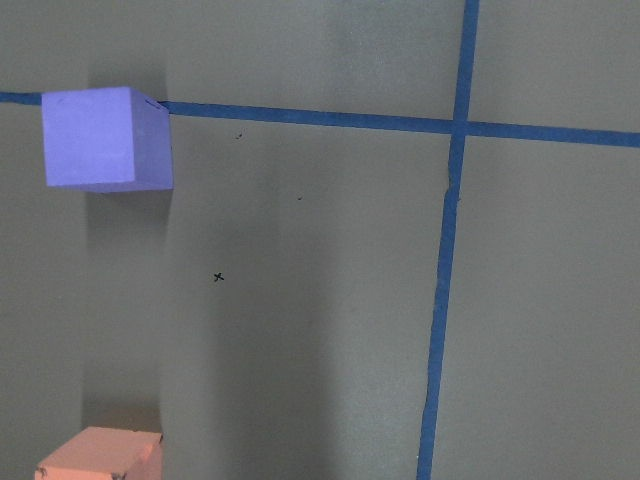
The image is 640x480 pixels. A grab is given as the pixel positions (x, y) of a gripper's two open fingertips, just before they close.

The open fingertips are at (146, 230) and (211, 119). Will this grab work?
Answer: No

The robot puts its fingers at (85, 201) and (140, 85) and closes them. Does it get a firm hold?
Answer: Yes

